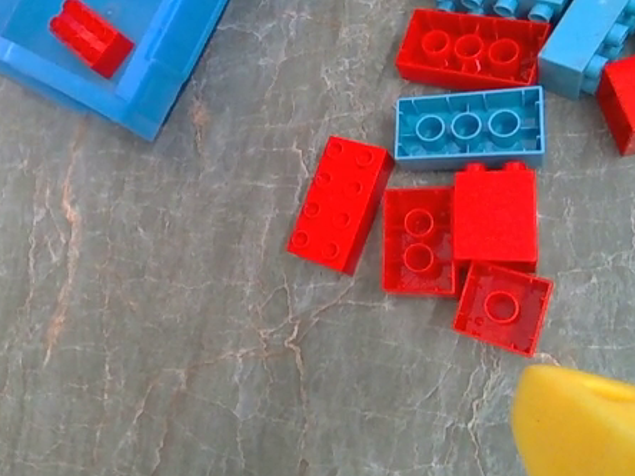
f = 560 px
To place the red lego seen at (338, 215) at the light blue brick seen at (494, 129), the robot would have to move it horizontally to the right in the image.
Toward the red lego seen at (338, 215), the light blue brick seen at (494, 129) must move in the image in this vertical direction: down.
